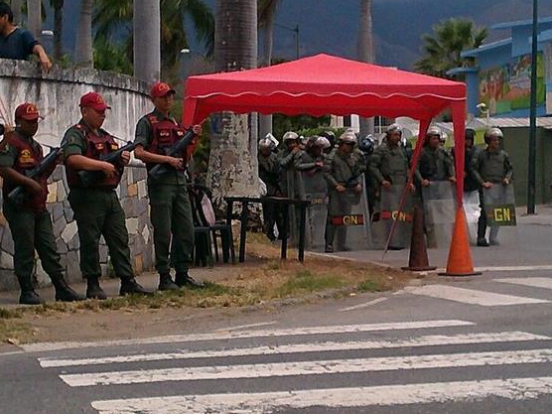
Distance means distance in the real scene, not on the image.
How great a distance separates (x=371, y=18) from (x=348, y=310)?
23.9 metres

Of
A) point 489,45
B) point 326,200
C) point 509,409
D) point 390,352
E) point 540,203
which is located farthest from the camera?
point 489,45

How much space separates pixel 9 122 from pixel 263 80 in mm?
3512

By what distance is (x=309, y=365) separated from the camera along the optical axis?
7.68 metres

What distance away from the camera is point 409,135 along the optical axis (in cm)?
3816

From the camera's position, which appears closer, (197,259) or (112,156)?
(112,156)

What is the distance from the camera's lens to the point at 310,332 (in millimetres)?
9337

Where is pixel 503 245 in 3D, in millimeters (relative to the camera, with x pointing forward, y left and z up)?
(18841, -3669, -623)

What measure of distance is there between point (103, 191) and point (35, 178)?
696 millimetres

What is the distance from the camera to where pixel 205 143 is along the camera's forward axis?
123ft

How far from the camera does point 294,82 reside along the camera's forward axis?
14169 mm

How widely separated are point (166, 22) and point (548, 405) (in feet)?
141

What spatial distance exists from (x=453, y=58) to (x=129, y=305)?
5763cm

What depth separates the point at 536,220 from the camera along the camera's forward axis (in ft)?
95.5

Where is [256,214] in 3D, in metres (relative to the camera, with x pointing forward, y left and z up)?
(21.13, 0.35, -0.14)

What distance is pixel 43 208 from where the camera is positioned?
11041 millimetres

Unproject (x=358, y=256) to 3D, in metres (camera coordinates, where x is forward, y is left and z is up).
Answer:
(17.00, -1.20, -0.72)

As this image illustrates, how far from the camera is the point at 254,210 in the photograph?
2108 centimetres

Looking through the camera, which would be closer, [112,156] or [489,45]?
[112,156]

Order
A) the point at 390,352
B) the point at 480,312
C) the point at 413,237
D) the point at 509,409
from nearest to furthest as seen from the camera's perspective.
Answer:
the point at 509,409 → the point at 390,352 → the point at 480,312 → the point at 413,237

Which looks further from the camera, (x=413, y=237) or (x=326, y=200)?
(x=326, y=200)

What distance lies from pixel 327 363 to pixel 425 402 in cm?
135

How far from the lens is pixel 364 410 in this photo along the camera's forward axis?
633 cm
